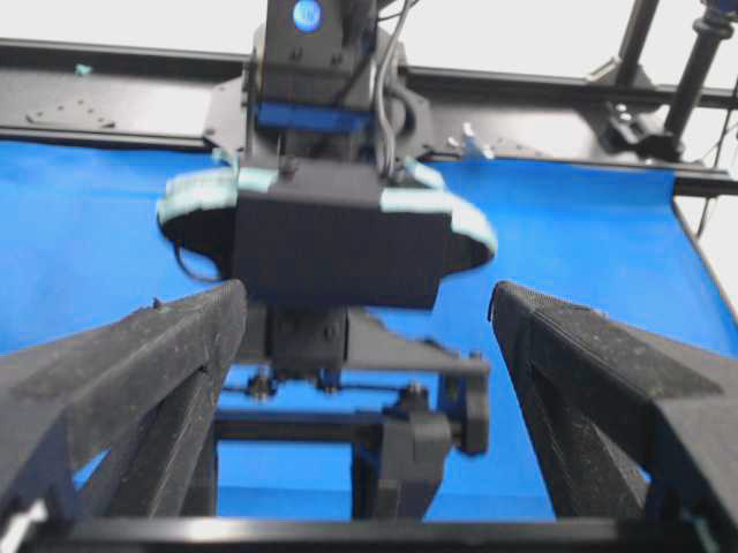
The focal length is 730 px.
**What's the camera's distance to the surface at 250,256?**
In camera coordinates, the surface at 250,256 has a depth of 22.7 cm.

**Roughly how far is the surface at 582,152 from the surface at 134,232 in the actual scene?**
In the real scene, the surface at 582,152 and the surface at 134,232 are separated by 40.6 cm, point to point.

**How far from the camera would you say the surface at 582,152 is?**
From where the picture was taken, the surface at 582,152 is about 67.9 cm away.

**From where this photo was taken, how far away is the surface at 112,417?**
The surface at 112,417 sits 10.1 cm from the camera.

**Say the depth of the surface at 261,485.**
Looking through the camera, the surface at 261,485 is about 39.5 cm away.

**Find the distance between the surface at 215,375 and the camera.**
The scene depth at the surface at 215,375 is 14.7 cm.

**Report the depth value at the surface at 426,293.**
The surface at 426,293 lies at roughly 23.6 cm from the camera.

